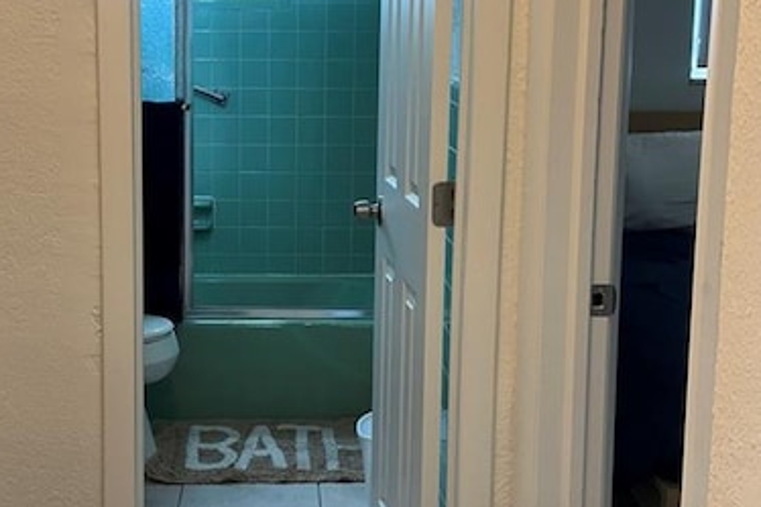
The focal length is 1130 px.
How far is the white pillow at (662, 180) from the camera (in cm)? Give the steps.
Edges: (662, 131), (662, 229)
Actual size ≈ 25.2 cm
Size in the image = 229 − 131 = 98 px
Distance from the camera = focal length × actual size / size in the image = 1130 × 25.2 / 98 = 290.6 cm
